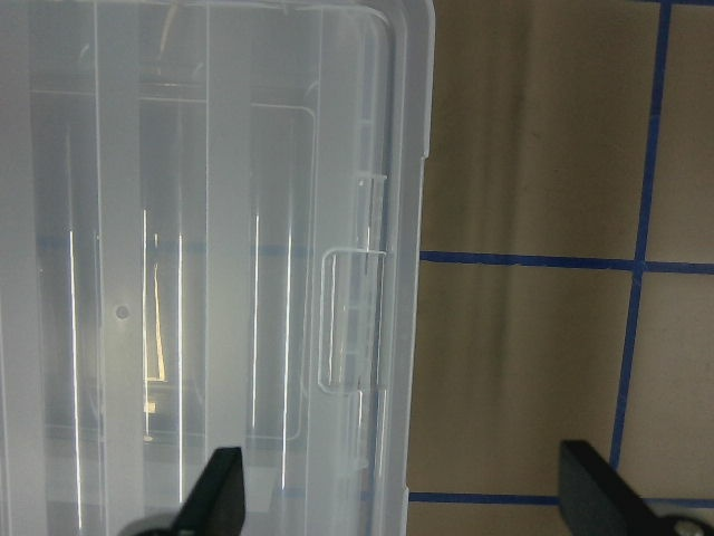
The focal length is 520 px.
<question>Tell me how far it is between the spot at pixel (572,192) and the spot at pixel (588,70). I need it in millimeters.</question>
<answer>107 millimeters</answer>
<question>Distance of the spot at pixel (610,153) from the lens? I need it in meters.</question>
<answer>0.470 meters</answer>
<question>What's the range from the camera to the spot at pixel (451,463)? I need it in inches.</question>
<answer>19.9 inches</answer>
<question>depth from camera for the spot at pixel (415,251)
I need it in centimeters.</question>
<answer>29.4 centimeters</answer>
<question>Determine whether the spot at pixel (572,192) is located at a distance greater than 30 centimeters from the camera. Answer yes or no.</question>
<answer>yes</answer>
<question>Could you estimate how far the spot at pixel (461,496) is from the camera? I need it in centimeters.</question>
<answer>51.0 centimeters</answer>
